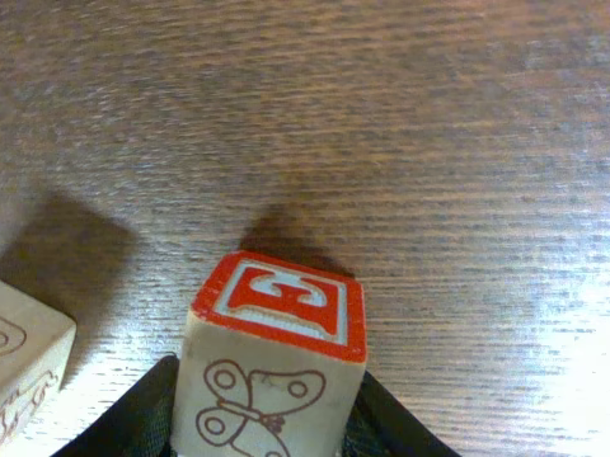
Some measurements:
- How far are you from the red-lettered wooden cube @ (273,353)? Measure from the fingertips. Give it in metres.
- 0.032 m
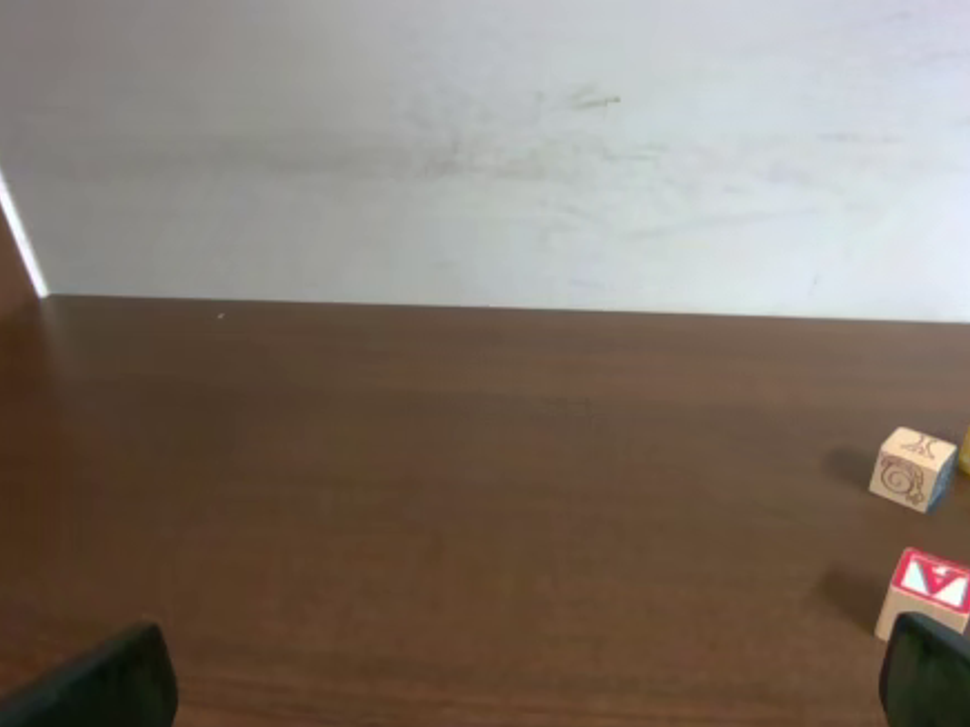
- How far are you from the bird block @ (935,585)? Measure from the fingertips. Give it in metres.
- 0.264 m
